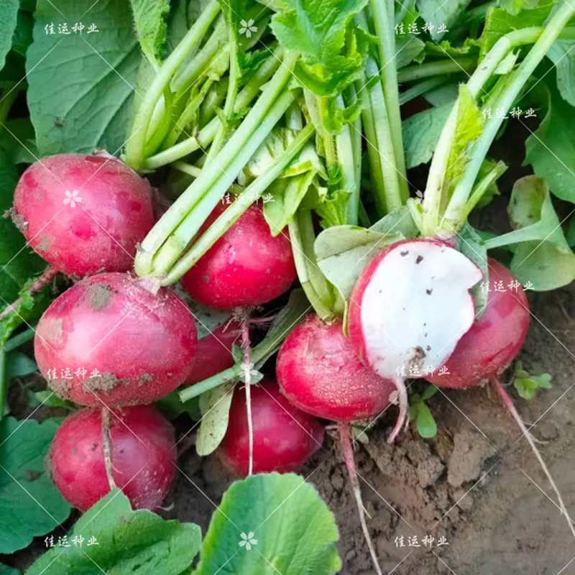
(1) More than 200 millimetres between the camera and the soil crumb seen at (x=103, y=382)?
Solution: Yes
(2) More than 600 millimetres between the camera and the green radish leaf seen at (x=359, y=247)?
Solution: No
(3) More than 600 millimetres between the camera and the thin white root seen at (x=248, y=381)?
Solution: No
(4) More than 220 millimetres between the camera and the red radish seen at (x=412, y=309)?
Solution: Yes
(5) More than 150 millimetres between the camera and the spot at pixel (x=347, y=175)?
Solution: Yes
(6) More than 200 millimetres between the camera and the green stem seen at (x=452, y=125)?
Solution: Yes
